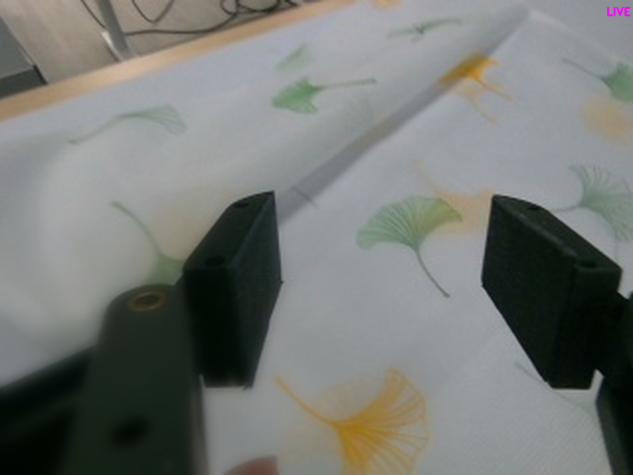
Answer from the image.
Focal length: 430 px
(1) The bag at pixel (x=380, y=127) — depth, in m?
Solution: Depth: 0.273 m.
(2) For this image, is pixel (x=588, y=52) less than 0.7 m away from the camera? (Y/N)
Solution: Y
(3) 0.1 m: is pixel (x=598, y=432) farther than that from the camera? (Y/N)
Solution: Y
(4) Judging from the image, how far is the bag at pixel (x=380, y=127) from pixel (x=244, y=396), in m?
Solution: I get 0.181 m.
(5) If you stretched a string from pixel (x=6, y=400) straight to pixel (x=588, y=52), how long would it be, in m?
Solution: 0.401 m
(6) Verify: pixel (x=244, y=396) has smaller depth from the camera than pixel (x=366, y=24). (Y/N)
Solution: Y
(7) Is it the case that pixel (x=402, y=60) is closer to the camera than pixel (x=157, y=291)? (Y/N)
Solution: N
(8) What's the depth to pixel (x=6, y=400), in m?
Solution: It's roughly 0.068 m from the lens.
